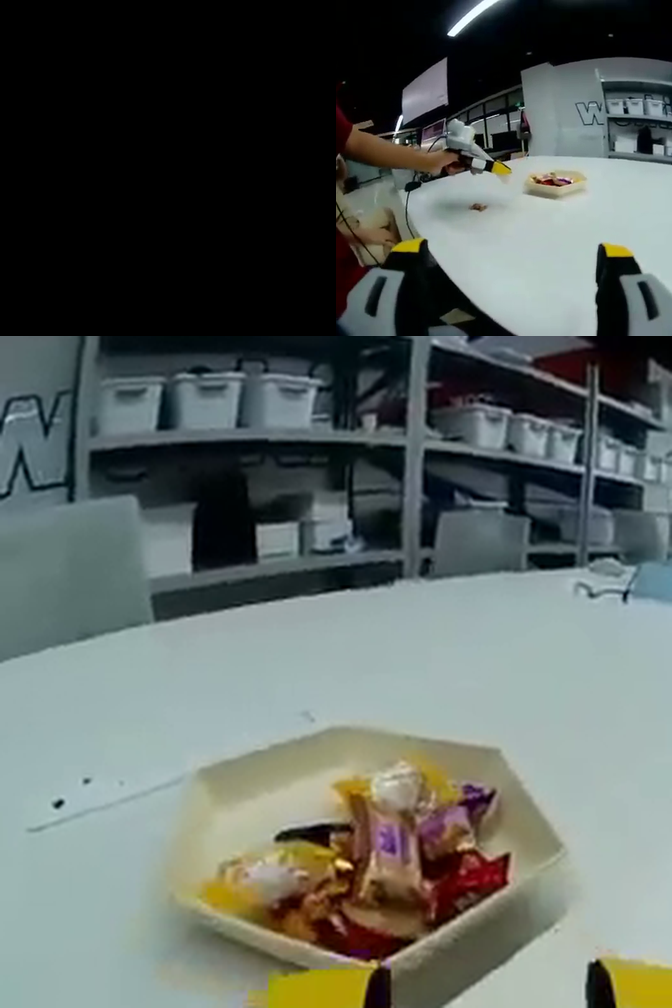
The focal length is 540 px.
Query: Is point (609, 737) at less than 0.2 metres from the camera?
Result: no
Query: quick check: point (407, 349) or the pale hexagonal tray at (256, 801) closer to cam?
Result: the pale hexagonal tray at (256, 801)
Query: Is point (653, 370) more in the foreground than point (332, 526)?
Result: no
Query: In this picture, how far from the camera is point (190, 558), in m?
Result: approx. 2.22 metres
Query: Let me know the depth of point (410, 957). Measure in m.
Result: approx. 0.18 metres
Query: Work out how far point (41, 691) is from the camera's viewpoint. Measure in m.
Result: approx. 0.63 metres
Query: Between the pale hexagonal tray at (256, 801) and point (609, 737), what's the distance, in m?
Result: approx. 0.29 metres
